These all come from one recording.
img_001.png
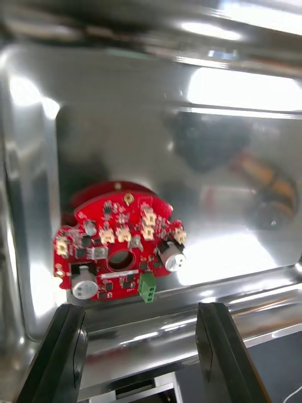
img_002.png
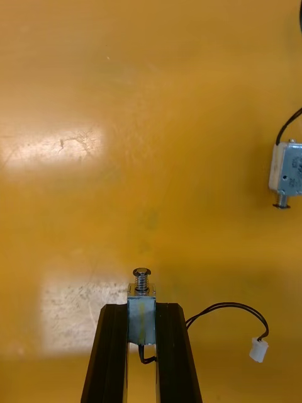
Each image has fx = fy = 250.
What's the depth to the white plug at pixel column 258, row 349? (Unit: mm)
132 mm
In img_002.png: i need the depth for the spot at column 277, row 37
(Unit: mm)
98 mm
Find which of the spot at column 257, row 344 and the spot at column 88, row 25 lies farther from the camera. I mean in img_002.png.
the spot at column 257, row 344
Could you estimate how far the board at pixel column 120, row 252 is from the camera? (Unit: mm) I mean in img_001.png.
176 mm
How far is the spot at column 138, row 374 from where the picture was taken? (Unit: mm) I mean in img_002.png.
139 mm
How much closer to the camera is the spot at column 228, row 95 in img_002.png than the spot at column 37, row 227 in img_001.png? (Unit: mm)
55 mm
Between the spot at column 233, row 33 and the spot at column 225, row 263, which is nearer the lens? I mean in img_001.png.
the spot at column 233, row 33
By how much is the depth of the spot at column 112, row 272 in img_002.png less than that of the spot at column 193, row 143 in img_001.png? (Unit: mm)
53 mm
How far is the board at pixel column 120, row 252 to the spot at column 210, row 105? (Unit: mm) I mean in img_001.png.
122 mm
